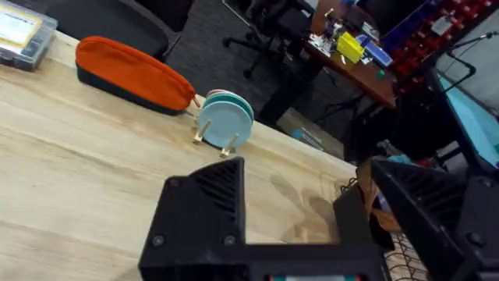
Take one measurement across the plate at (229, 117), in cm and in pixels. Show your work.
Actual span: about 11.4 cm
Edges: (198, 124), (251, 124)
Span in pixels = 251 - 198 = 53 px
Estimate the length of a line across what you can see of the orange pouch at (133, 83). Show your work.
Actual span: about 10.6 cm
Edges: (127, 100), (146, 54)
Span in pixels = sqrt((146 - 127)^2 + (100 - 54)^2) = 50 px
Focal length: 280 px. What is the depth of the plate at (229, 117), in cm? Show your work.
Depth = focal length * actual span / span in pixels = 280 * 11.4 / 53 = 60.2 cm
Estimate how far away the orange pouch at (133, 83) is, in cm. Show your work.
Depth = focal length * actual span / span in pixels = 280 * 10.6 / 50 = 59.4 cm
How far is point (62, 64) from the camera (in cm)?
57.4
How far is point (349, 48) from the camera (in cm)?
167.9
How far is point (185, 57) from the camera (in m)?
2.197
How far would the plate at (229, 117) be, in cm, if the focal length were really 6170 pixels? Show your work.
Depth = focal length * actual span / span in pixels = 6170 * 11.4 / 53 = 1327.1 cm
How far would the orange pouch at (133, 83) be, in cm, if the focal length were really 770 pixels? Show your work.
Depth = focal length * actual span / span in pixels = 770 * 10.6 / 50 = 163.2 cm
